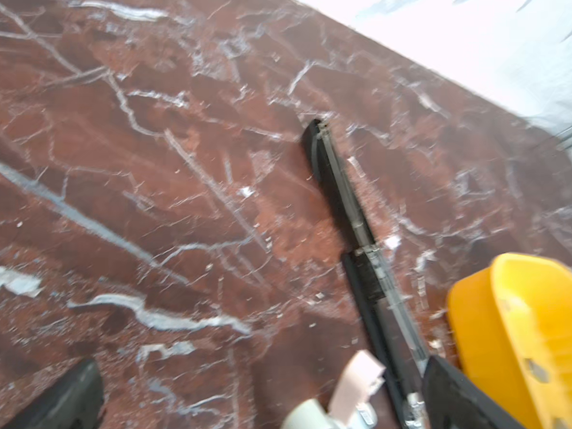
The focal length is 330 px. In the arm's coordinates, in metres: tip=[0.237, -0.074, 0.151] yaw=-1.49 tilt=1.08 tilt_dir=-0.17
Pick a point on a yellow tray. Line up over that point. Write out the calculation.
Yellow tray: pixel (540, 352)
Where the gripper would land: (163, 396)
Gap right in the image ≈ 0.411 m
Gap up in the image ≈ 0.038 m
Image right, in the arm's axes = (cos(yaw), sin(yaw)) = (cos(-1.49), sin(-1.49)) = (0.081, -0.997)
Image up, in the arm's axes = (-sin(yaw), cos(yaw)) = (0.997, 0.081)
Move = gap right × image right + gap up × image up = 0.411 × (0.081, -0.997) + 0.038 × (0.997, 0.081) = (0.071, -0.407) m
New position = tip + move = (0.237, -0.074) + (0.071, -0.407) = (0.308, -0.481) m
Distance to move = √(0.071² + (-0.407)²) = 0.413 m
Lined up to begin with (within 0.02 m)? 0.413 ≥ 0.02, so no
